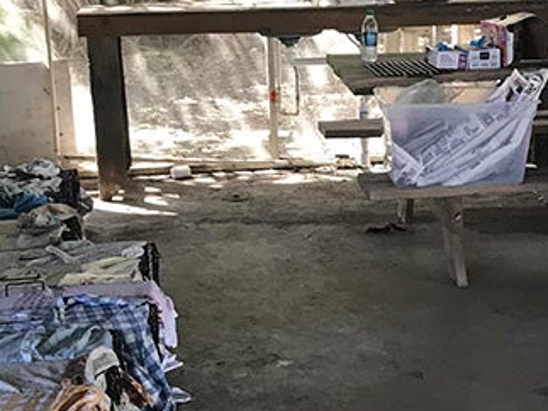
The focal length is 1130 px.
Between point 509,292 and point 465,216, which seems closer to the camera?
point 509,292

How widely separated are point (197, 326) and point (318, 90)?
11.2 feet

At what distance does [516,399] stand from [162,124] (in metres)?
4.46

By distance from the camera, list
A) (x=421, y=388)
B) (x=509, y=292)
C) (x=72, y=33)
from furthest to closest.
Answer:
(x=72, y=33) > (x=509, y=292) > (x=421, y=388)

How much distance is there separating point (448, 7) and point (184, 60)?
6.23ft

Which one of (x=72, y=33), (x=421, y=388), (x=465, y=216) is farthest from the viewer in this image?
(x=72, y=33)

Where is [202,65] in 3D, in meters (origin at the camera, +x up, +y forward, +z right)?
(0.92, 7.53, -0.46)

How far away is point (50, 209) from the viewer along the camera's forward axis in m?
4.37

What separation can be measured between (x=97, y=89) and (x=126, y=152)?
1.34 feet

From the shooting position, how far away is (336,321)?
14.5 ft

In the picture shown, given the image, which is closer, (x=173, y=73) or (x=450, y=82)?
(x=450, y=82)

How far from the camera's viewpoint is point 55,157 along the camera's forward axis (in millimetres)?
7351

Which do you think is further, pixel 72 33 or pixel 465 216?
pixel 72 33

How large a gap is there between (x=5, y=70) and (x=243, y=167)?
1.58 m

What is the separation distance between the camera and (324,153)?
7517 mm

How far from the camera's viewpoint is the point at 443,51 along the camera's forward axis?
5134 mm

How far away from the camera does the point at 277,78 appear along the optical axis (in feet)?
24.0

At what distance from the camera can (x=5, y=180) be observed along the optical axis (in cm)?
507

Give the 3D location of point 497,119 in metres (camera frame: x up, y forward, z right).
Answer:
(0.36, 4.66, 0.93)

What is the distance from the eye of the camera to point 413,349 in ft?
13.4

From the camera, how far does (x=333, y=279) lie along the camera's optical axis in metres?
4.96

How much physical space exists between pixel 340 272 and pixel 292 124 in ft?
8.86

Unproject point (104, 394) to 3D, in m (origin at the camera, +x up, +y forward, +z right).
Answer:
(-0.45, 2.74, -0.41)
